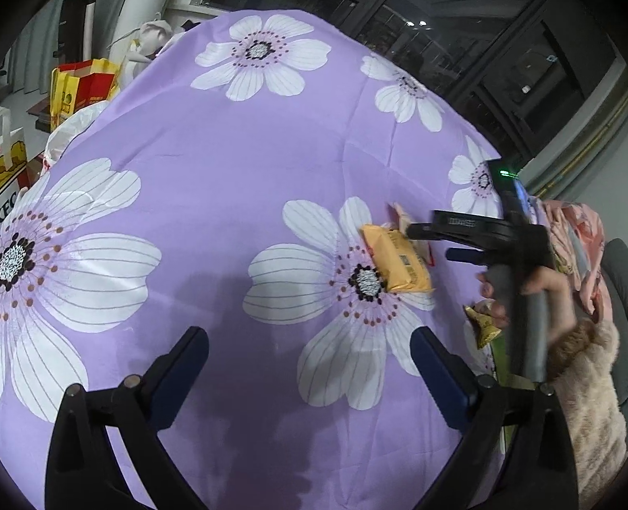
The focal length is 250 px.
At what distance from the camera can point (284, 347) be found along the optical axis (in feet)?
0.552

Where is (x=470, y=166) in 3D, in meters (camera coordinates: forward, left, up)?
(0.481, -0.375, 0.215)

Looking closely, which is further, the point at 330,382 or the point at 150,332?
the point at 330,382

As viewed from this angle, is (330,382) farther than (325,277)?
No

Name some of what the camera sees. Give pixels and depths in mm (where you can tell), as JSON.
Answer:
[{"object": "KFC bag", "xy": [5, 173]}, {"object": "orange snack packet", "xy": [398, 264], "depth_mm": 252}, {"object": "gold-wrapped candy", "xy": [483, 324], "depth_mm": 297}, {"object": "purple flowered cloth", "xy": [231, 157], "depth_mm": 252}]

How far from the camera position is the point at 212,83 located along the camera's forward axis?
1.060ft

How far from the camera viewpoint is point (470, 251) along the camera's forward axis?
27.5 cm

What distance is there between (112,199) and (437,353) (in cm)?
23.7

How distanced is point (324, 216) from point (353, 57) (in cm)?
36.3

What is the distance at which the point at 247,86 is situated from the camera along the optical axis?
340 mm

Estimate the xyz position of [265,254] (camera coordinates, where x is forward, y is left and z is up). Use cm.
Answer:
(20.6, 4.1, 0.0)

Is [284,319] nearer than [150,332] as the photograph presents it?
No

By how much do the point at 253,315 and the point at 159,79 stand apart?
1.311 ft

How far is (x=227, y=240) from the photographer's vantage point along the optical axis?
19.3cm

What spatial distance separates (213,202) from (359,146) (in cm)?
30.8

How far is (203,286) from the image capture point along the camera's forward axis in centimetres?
16.1

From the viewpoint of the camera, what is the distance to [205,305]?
0.154 meters

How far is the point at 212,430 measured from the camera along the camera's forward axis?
110mm
